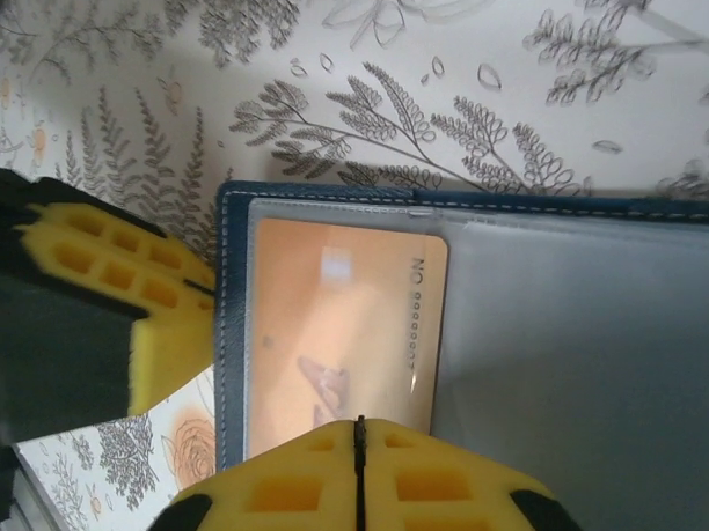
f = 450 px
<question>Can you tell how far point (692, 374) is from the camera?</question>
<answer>It's 7.9 cm away.</answer>
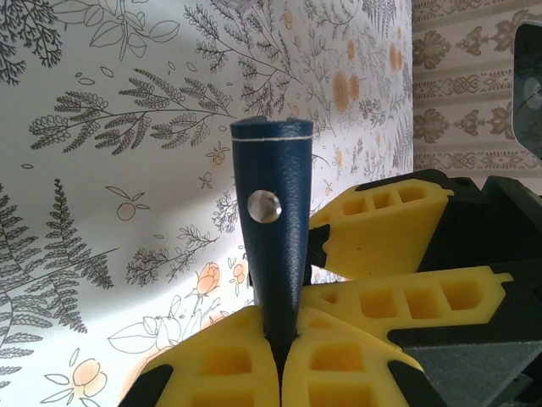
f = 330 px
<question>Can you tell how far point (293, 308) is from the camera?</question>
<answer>It's 7.1 cm away.</answer>
